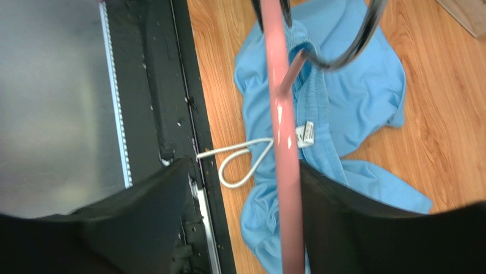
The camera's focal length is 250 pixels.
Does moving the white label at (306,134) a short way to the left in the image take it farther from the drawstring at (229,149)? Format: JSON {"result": "no"}
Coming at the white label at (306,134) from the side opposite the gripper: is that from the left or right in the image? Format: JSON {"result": "right"}
